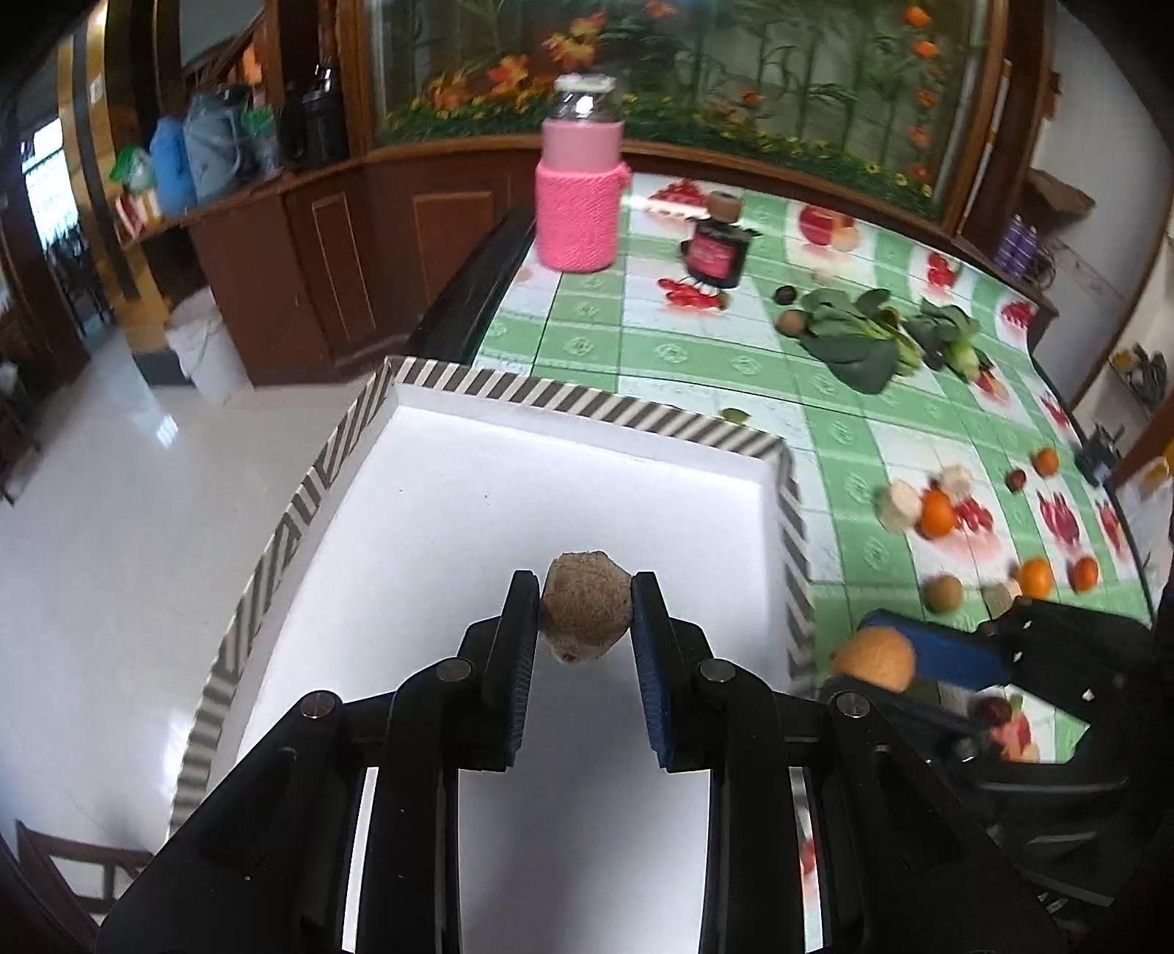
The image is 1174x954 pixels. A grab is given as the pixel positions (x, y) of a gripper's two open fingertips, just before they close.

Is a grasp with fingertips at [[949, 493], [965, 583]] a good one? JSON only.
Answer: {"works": false, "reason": "misses"}

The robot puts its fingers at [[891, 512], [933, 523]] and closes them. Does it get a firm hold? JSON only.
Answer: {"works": false, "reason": "too_narrow"}

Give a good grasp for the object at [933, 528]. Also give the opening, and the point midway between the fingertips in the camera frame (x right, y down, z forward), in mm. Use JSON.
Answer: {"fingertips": [[868, 491], [952, 539]], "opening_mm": 76, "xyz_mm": [215, 23, 236]}

